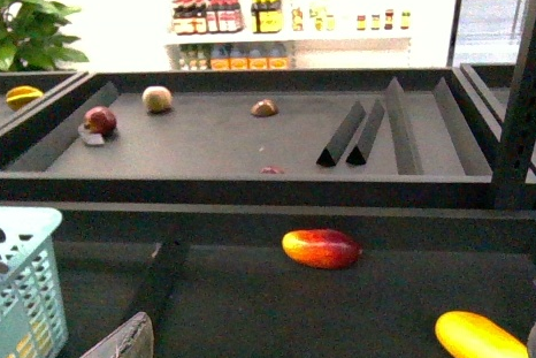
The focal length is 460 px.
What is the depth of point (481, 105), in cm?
112.3
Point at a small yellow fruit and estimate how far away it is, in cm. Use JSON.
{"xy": [484, 348], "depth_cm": 55.6}
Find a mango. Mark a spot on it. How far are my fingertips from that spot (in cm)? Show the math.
Where the fingertips would meet: pixel (338, 333), depth ≈ 10.0 cm
Mango: pixel (321, 248), depth ≈ 75.4 cm
Ahead = object depth - fingertip depth = 75.4 - 10.0 = 65.4 cm
Right of the fingertips ≈ 2.3 cm
Down from the fingertips ≈ 0.7 cm
Total distance = √(ahead² + right² + down²) = √(65.4² + 2.3² + 0.7²) = 65.4 cm
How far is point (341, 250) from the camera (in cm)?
75.1
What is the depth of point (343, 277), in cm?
75.1
